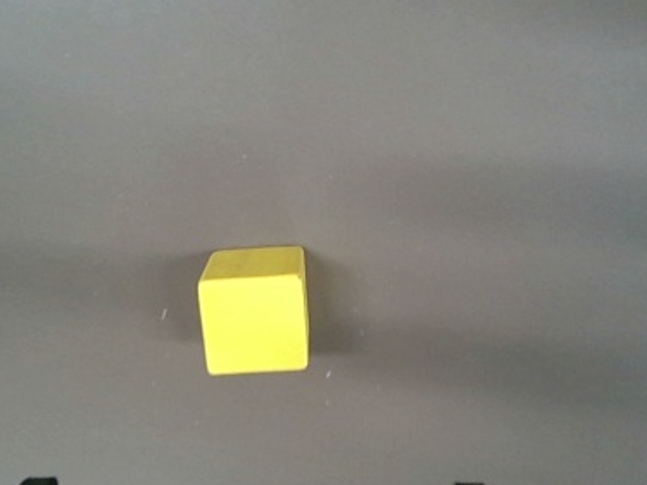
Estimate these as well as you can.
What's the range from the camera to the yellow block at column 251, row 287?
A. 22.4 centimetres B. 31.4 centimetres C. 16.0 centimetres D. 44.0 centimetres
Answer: B
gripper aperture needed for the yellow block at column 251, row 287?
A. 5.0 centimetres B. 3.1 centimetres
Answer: A
